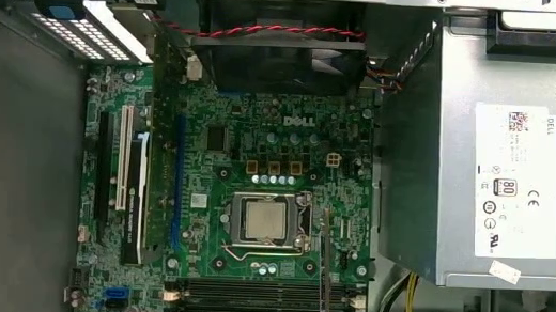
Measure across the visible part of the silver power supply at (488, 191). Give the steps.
Physical span: about 11.9 cm
Endpoints: (487, 287), (491, 54)
Span in pixels = sqrt((491 - 487)^2 + (287 - 54)^2) = 233 px
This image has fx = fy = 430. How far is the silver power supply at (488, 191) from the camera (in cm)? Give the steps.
Distance from the camera = focal length * physical span / span in pixels = 430 * 11.9 / 233 = 22.0 cm
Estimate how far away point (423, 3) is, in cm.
20.6
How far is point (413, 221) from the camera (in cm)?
25.7
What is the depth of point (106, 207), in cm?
34.7
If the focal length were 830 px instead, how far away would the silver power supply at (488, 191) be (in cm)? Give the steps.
Distance from the camera = focal length * physical span / span in pixels = 830 * 11.9 / 233 = 42.4 cm
